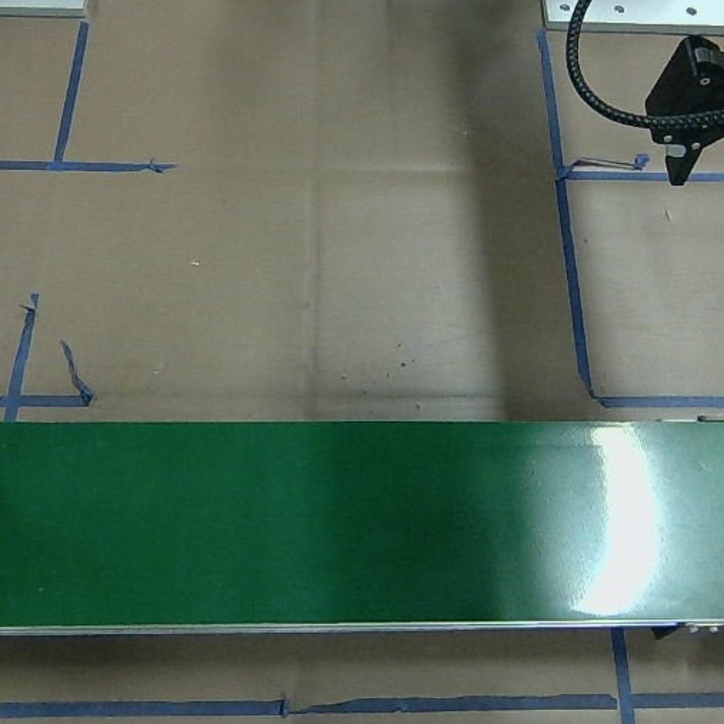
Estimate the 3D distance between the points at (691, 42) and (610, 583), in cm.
40.5
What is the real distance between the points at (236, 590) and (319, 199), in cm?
38.5
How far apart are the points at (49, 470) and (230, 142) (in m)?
0.38
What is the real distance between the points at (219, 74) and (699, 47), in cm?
62.2
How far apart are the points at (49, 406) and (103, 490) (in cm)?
13.1
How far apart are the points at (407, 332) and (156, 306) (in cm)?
22.8
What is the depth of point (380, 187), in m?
0.97
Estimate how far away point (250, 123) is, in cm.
99.6
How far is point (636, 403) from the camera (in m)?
0.87
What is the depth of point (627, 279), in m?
0.93
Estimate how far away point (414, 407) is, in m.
0.86
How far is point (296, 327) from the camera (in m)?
0.89
